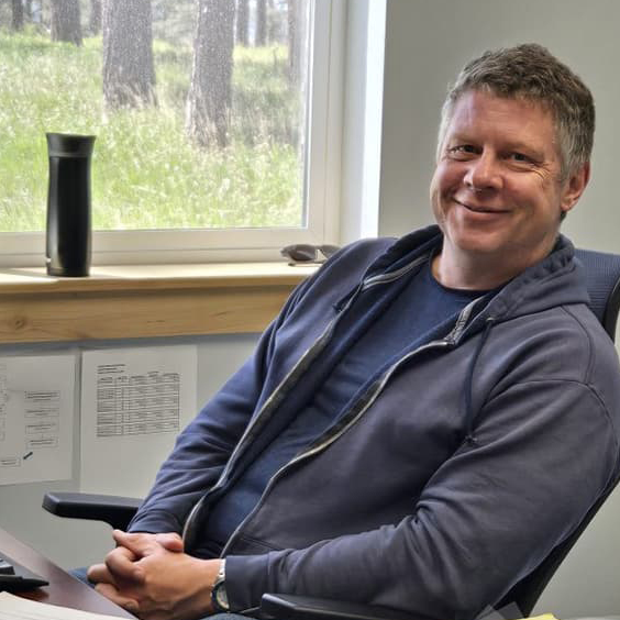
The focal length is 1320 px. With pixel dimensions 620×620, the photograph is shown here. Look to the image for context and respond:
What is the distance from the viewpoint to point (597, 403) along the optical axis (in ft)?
5.71

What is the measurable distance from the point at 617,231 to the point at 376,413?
153cm

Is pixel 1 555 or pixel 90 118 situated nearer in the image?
pixel 1 555

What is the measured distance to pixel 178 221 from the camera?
289cm

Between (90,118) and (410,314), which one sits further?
(90,118)

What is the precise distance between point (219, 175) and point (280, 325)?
824 mm

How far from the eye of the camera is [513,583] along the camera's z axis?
170cm

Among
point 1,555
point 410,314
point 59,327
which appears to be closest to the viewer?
point 1,555

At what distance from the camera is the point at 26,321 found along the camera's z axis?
2549 millimetres

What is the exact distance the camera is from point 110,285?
260cm

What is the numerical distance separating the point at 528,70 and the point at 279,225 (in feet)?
3.79

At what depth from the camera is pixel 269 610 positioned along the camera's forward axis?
60.7 inches

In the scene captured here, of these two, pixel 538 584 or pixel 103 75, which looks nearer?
pixel 538 584

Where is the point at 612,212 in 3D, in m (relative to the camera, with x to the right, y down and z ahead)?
(0.73, -0.23, 3.16)

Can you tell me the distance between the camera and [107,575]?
6.01ft

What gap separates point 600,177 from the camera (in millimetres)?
3140

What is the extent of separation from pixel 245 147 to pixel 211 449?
1004 mm

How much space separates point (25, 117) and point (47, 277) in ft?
1.14

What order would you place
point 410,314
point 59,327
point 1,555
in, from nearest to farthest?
point 1,555 < point 410,314 < point 59,327

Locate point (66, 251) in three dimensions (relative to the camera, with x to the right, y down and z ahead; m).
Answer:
(-0.48, -0.11, 2.59)

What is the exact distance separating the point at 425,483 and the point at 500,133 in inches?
20.8

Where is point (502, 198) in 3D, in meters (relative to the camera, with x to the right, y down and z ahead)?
(0.28, -0.16, 1.92)

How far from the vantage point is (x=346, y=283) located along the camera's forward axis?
84.1 inches
